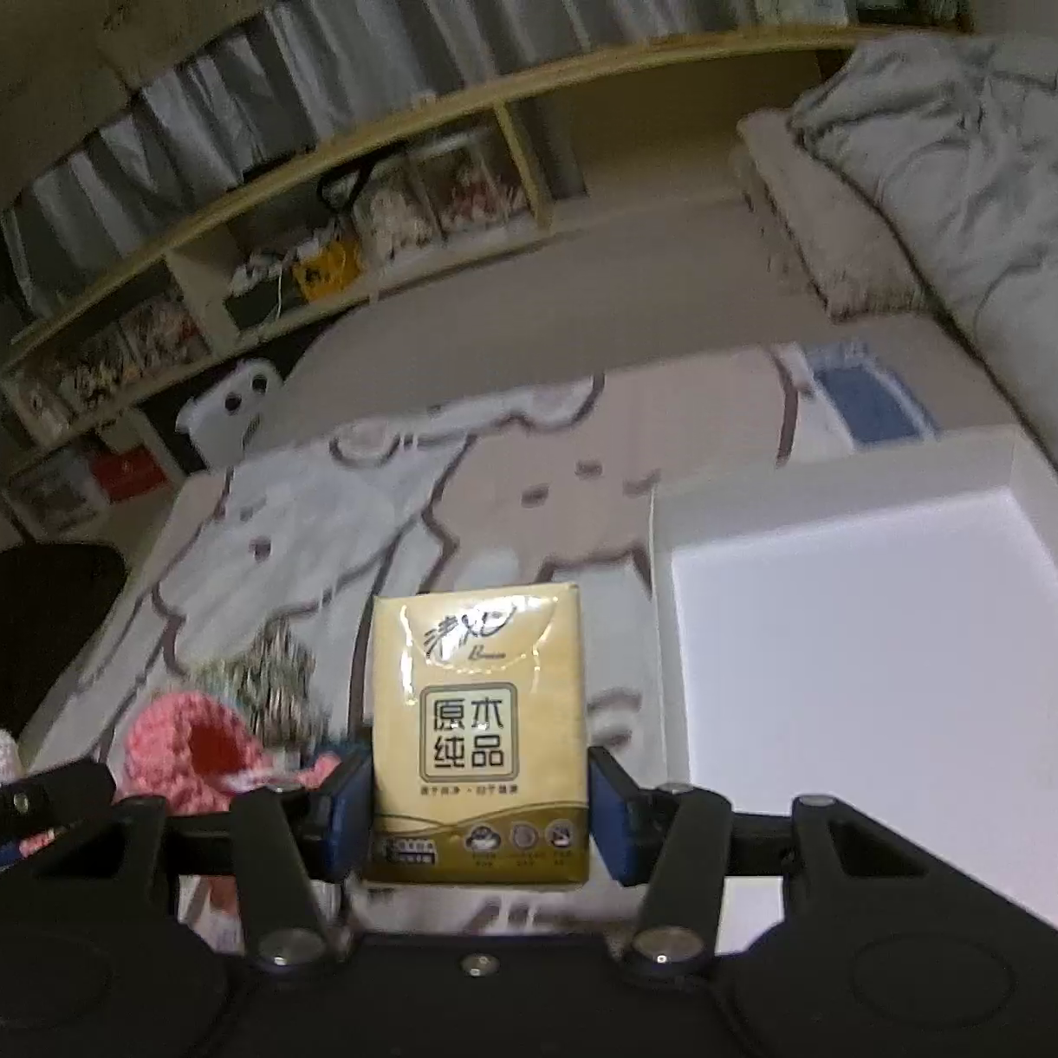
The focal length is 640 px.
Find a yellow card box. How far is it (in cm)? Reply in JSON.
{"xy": [478, 674], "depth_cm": 12.8}
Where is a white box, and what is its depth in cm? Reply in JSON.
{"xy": [911, 631], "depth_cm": 30.1}
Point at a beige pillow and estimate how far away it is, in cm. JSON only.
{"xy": [853, 256], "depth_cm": 55.1}
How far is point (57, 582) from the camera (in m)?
1.032
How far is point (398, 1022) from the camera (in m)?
0.046
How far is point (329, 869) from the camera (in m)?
0.093
